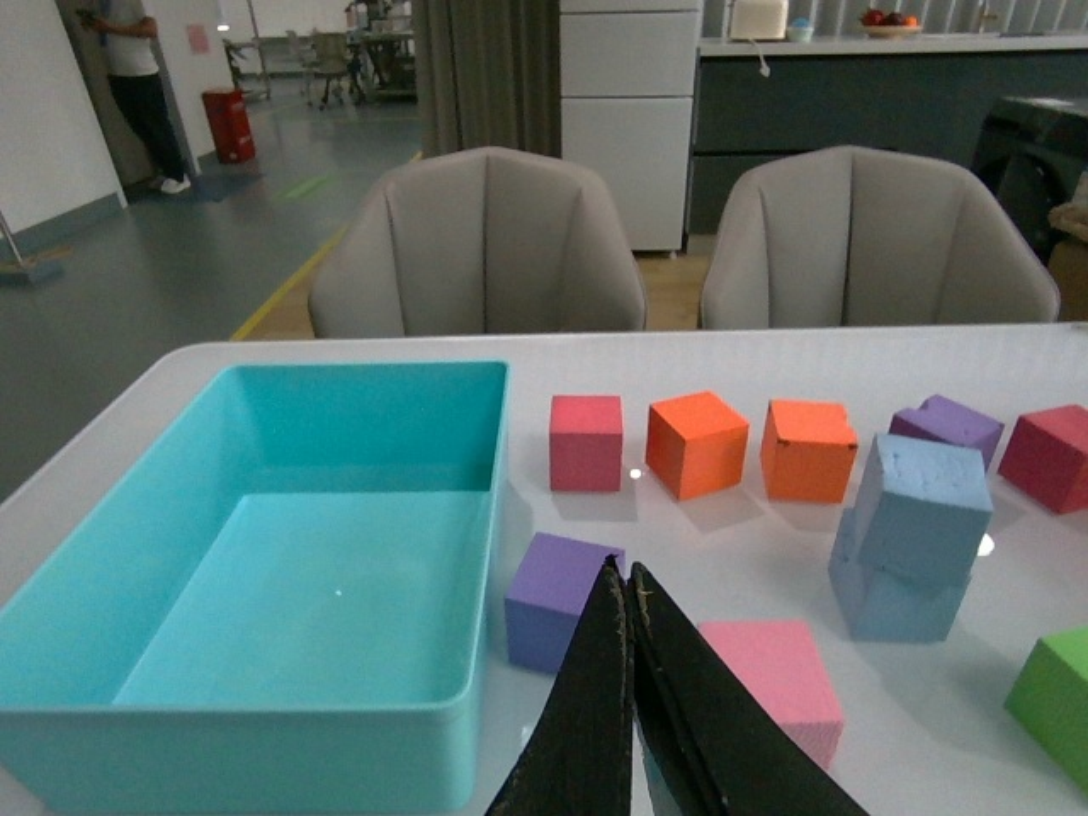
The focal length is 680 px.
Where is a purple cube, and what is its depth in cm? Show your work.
Pixel: (558, 597)
Edges: (520, 666), (583, 540)
Apparent size = √((583 − 520)² + (666 − 540)²) = 141 px
Real size ≈ 8.6 cm
Depth = focal length × real size / apparent size = 680 × 8.6 / 141 = 41.5 cm
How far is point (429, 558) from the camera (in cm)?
50.7
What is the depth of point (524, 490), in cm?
57.8
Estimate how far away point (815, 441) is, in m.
0.517
